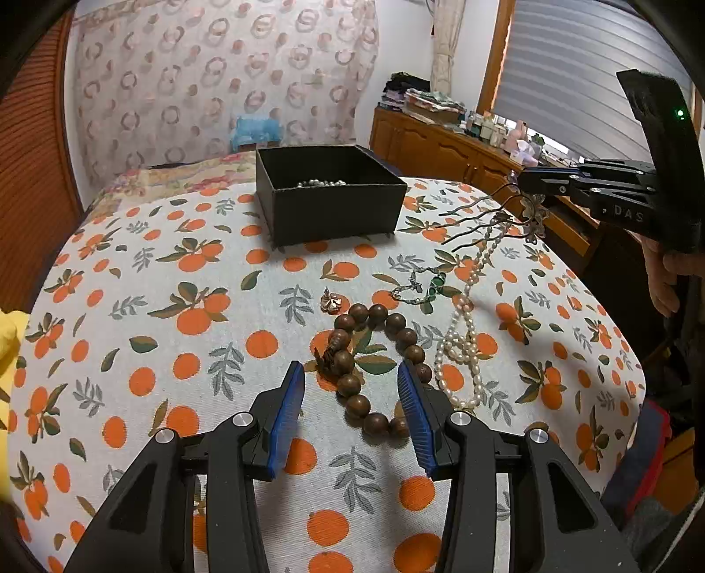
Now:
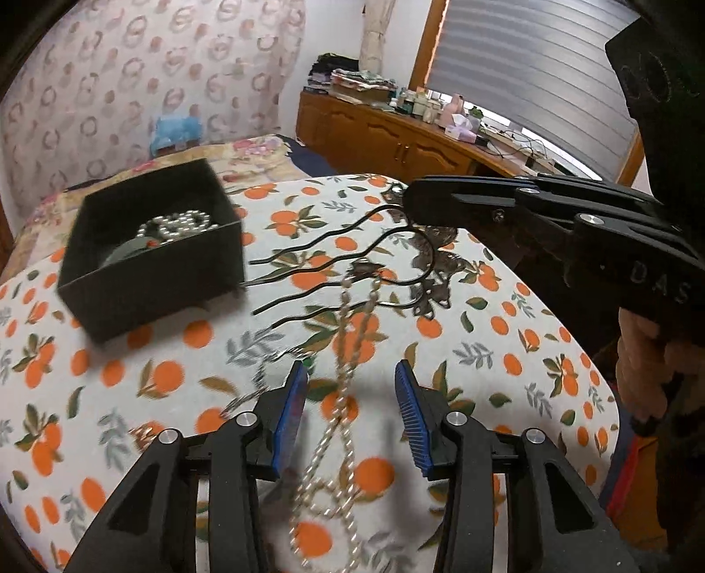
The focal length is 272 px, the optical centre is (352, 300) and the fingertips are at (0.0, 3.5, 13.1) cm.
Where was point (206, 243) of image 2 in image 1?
[371, 194]
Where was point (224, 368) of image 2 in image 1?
[381, 277]
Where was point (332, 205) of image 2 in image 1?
[437, 198]
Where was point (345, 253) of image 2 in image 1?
[452, 227]
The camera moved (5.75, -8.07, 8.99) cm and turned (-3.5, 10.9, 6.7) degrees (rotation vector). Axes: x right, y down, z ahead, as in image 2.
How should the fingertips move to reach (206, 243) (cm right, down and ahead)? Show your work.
Match in image 1: (371, 194)
Lens distortion: too large to triangulate
Depth: about 13.9 cm
Right of the camera: about -8.4 cm
Down from the camera: about -3.3 cm
From the fingertips = (right, down, depth) - fingertips = (-8.4, -3.3, 13.9) - (0.0, 3.5, 13.1) = (-8.4, -6.8, 0.8) cm
Between the fingers? no
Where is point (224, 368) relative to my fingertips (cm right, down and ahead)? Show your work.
Match in image 1: (381, 277)
Lens distortion: too large to triangulate
Depth: about 14.3 cm
Right of the camera: about -7.5 cm
Down from the camera: about 4.0 cm
From the fingertips = (right, down, depth) - fingertips = (-7.5, 4.0, 14.3) - (0.0, 3.5, 13.1) = (-7.5, 0.5, 1.2) cm
Between the fingers? no
